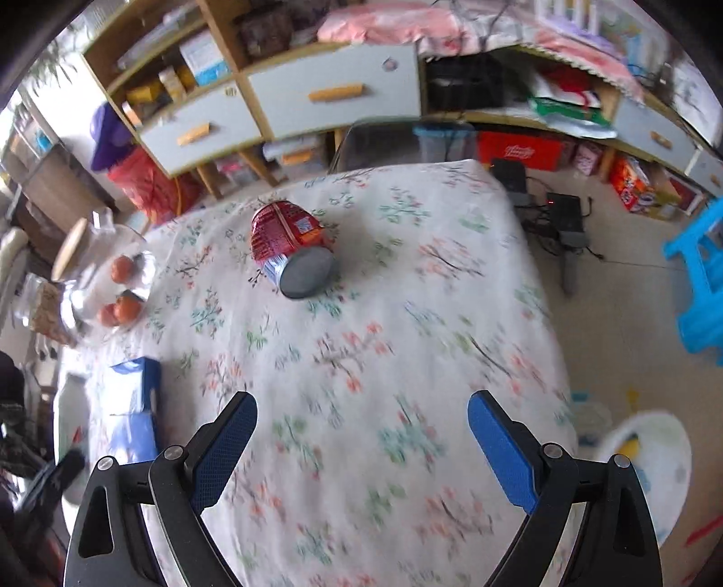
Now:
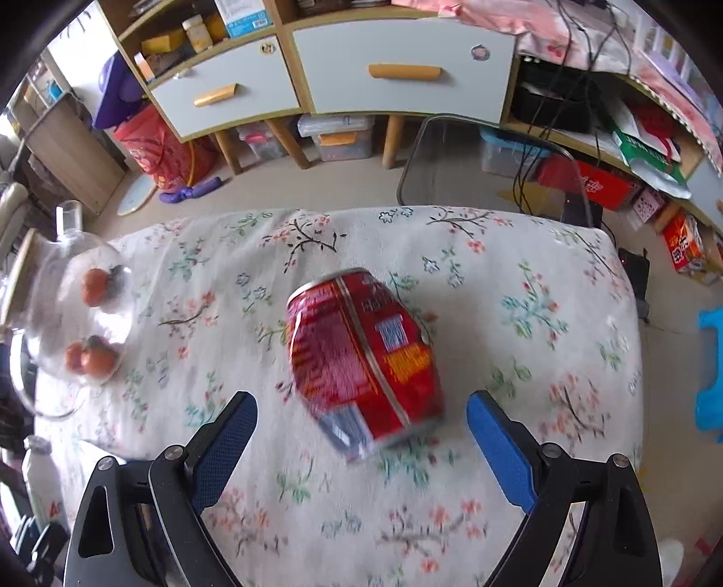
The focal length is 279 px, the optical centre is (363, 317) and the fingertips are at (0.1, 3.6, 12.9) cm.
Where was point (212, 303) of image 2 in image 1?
[210, 251]
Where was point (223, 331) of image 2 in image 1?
[216, 263]
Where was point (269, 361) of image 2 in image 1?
[244, 269]
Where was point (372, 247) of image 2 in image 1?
[301, 200]
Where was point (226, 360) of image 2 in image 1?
[218, 277]
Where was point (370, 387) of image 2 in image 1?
[290, 246]
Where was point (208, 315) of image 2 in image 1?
[208, 259]
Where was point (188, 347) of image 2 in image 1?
[195, 280]
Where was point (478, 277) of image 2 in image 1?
[363, 200]
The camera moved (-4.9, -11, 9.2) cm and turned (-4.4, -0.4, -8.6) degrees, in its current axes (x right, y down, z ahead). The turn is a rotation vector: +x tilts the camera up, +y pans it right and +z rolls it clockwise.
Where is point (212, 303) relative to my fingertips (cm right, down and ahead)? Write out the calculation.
Same point in image 1: (210, 251)
Lens distortion: too large to triangulate
Depth ≈ 17.5 cm
Right of the camera ≈ -10.6 cm
Down from the camera ≈ -1.0 cm
Offset = (right, down, depth) - fingertips = (-10.6, -1.0, 17.5) - (0.1, 3.6, 12.9) = (-10.7, -4.6, 4.6) cm
Between the fingers? no
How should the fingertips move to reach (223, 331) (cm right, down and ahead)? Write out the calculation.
Same point in image 1: (216, 263)
Lens distortion: too large to triangulate
Depth ≈ 16.8 cm
Right of the camera ≈ -9.3 cm
Down from the camera ≈ 0.9 cm
Offset = (right, down, depth) - fingertips = (-9.3, 0.9, 16.8) - (0.1, 3.6, 12.9) = (-9.4, -2.7, 3.9) cm
Between the fingers? no
